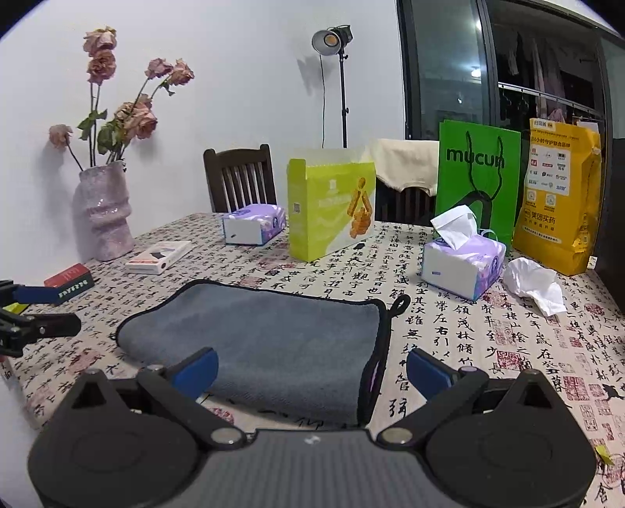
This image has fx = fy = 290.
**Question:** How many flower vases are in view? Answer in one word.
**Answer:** One

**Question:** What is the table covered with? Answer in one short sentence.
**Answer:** The table is covered with a pale tablecloth printed with black calligraphy characters and red seal marks.

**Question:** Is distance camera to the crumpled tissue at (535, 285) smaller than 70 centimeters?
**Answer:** Yes

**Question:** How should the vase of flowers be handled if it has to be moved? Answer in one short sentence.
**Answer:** Grip the vase firmly around its body and keep it upright, without pulling on the flowers.

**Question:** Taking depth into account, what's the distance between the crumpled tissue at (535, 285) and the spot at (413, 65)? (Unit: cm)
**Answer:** Approx. 195.2 centimeters

